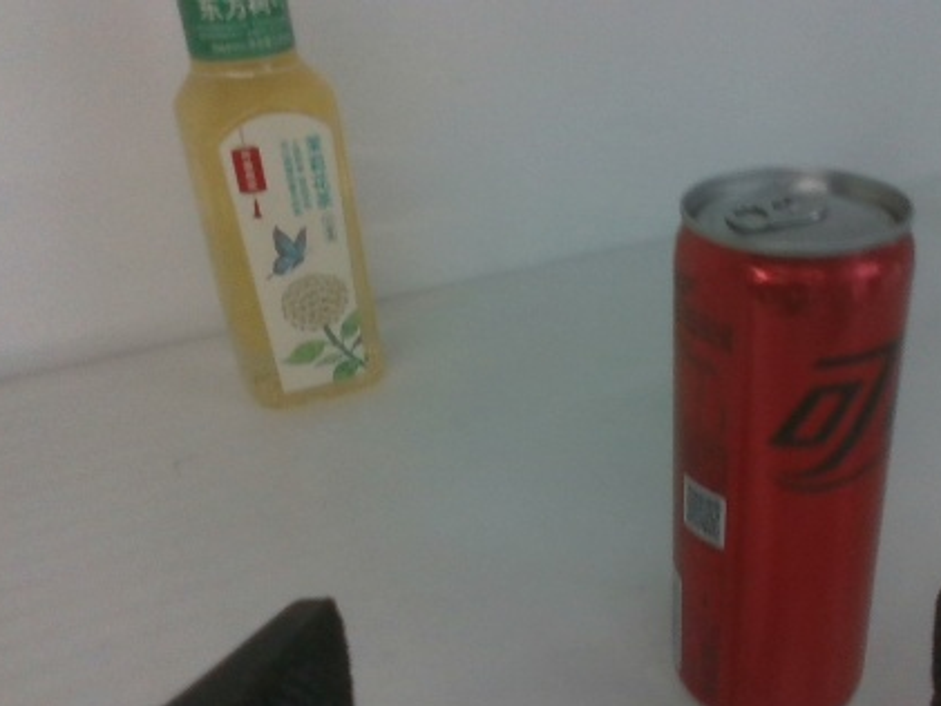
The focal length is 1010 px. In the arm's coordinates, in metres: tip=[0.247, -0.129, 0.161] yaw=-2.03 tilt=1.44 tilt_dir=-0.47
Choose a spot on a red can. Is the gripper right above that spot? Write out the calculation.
Red can: pixel (794, 447)
Going straight down, the gripper lands: below the picture
Error right in the picture ≈ 0.039 m
Error up in the picture ≈ 0.111 m
Picture right, in the arm's axes = (cos(yaw), sin(yaw)) = (cos(-2.03), sin(-2.03)) = (-0.443, -0.896)
Picture up, in the arm's axes = (-sin(yaw), cos(yaw)) = (0.896, -0.443)
Move = error right × picture right + error up × picture up = 0.039 × (-0.443, -0.896) + 0.111 × (0.896, -0.443) = (0.082, -0.084) m
Target = tip + move = (0.247, -0.129) + (0.082, -0.084) = (0.329, -0.213) m
Distance to move = √(0.082² + (-0.084)²) = 0.117 m
Lined up (within 0.02 m)? 0.117 ≥ 0.02, so no
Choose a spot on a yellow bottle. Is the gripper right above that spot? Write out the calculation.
Yellow bottle: pixel (280, 213)
Going straight down, the gripper lands: below the picture
Error right in the picture ≈ -0.136 m
Error up in the picture ≈ 0.309 m
Picture right, in the arm's axes = (cos(yaw), sin(yaw)) = (cos(-2.03), sin(-2.03)) = (-0.443, -0.896)
Picture up, in the arm's axes = (-sin(yaw), cos(yaw)) = (0.896, -0.443)
Move = error right × picture right + error up × picture up = -0.136 × (-0.443, -0.896) + 0.309 × (0.896, -0.443) = (0.337, -0.015) m
Target = tip + move = (0.247, -0.129) + (0.337, -0.015) = (0.584, -0.144) m
Distance to move = √(0.337² + (-0.015)²) = 0.337 m
Lined up (within 0.02 m)? 0.337 ≥ 0.02, so no
